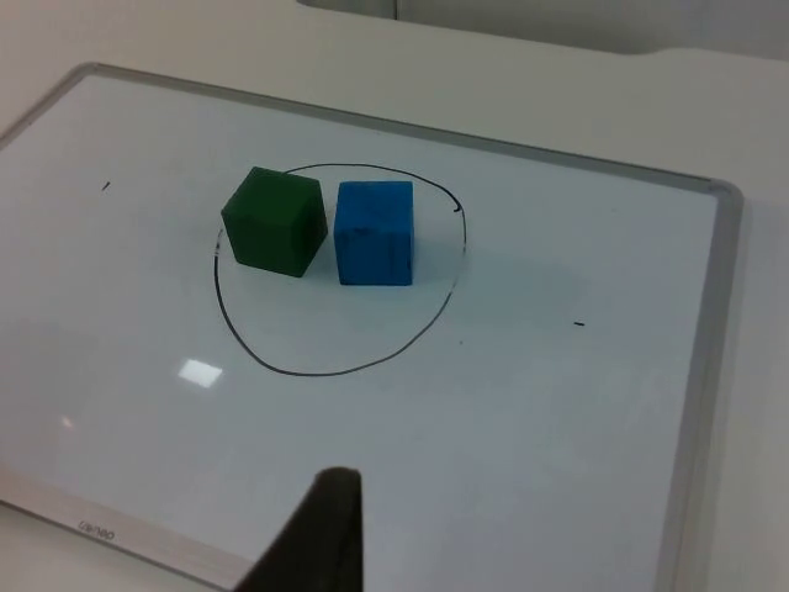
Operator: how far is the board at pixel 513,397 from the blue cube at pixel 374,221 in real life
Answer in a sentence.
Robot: The vector from the blue cube at pixel 374,221 to the board at pixel 513,397 has a length of 14.1cm.
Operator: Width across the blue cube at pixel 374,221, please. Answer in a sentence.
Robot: The true width of the blue cube at pixel 374,221 is 5.0cm.
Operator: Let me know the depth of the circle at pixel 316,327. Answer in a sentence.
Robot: The estimated depth of the circle at pixel 316,327 from the camera is 49.2cm.
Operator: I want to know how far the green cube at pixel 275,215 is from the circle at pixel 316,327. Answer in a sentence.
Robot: The 3D distance between the green cube at pixel 275,215 and the circle at pixel 316,327 comes to 7.8cm.
